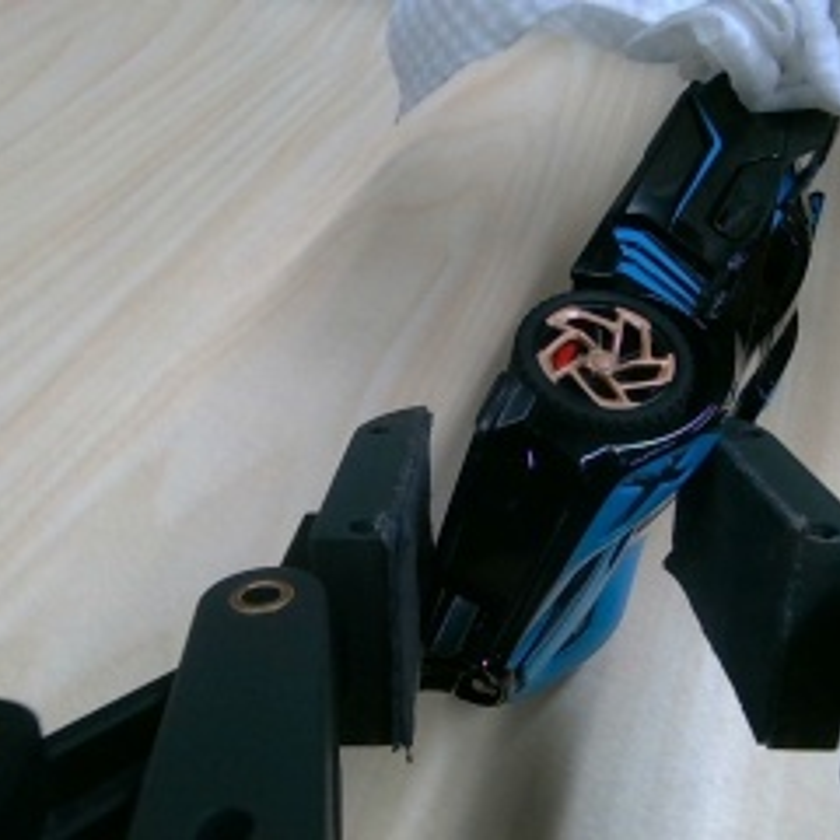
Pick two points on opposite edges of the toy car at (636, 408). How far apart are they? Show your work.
Actual size ≈ 2.6 cm
Endpoints: (520, 330), (706, 455)
Size in the image = √((706 − 520)² + (455 − 330)²) = 224 px
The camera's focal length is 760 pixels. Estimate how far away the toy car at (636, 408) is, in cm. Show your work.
Distance from the camera = focal length × actual size ÷ size in the image = 760 × 2.6 ÷ 224 = 8.8 cm
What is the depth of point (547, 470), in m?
0.085
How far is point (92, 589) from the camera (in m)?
0.133
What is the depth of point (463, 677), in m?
0.099
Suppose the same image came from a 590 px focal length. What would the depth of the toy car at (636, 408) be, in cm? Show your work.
Distance from the camera = focal length × actual size ÷ size in the image = 590 × 2.6 ÷ 224 = 6.8 cm
